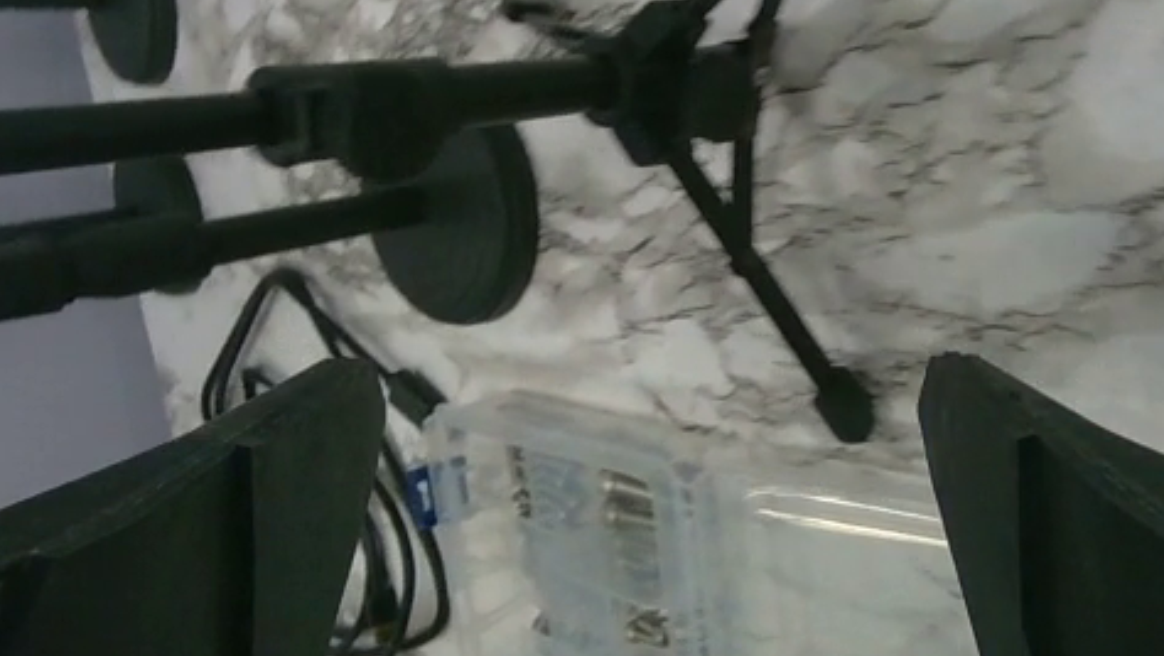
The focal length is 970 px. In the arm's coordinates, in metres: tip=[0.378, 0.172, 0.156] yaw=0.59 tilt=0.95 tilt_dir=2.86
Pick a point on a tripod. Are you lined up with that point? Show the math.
Tripod: pixel (396, 121)
Spot straight below the gripper: (1026, 244)
Offset right in the picture ≈ -0.059 m
Offset up in the picture ≈ 0.037 m
Picture right, in the arm's axes = (cos(yaw), sin(yaw)) = (cos(0.59), sin(0.59)) = (0.831, 0.556)
Picture up, in the arm's axes = (-sin(yaw), cos(yaw)) = (-0.556, 0.831)
Move = offset right × picture right + offset up × picture up = -0.059 × (0.831, 0.556) + 0.037 × (-0.556, 0.831) = (-0.070, -0.002) m
New position = tip + move = (0.378, 0.172) + (-0.070, -0.002) = (0.308, 0.170) m
Length of the move = √((-0.070)² + (-0.002)²) = 0.070 m
Lined up (within 0.02 m)? 0.070 ≥ 0.02, so no
